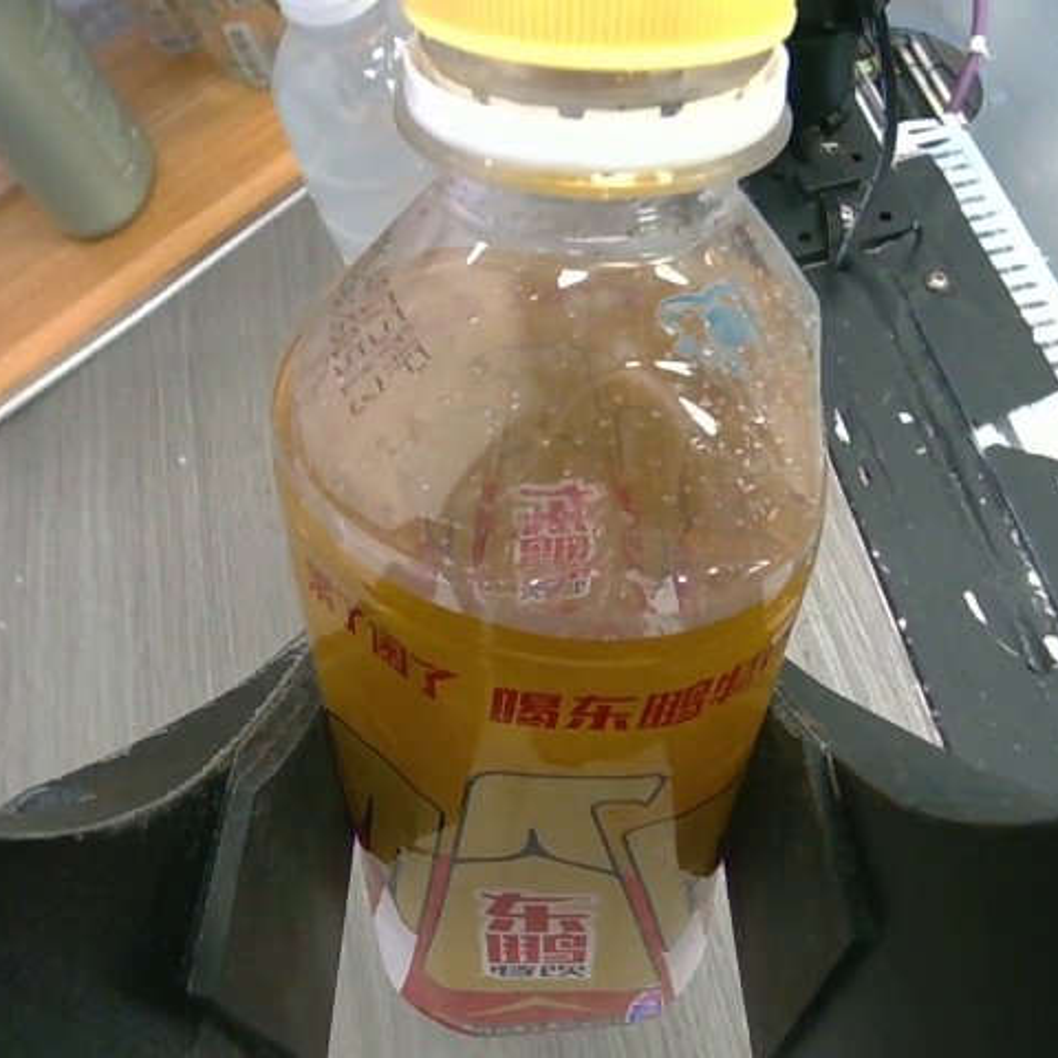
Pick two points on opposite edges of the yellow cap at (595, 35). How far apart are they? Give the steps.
True size ≈ 2.7 cm
Opposite edges: (424, 35), (787, 35)
Size in pixels = 787 - 424 = 363 px
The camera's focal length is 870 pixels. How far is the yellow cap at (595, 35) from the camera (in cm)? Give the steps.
Depth = focal length · true size / size in pixels = 870 · 2.7 / 363 = 6.5 cm
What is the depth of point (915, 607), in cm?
34.5
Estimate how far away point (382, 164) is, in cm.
27.8
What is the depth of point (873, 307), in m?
0.402
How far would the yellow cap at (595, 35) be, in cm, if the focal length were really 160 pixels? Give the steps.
Depth = focal length · true size / size in pixels = 160 · 2.7 / 363 = 1.2 cm
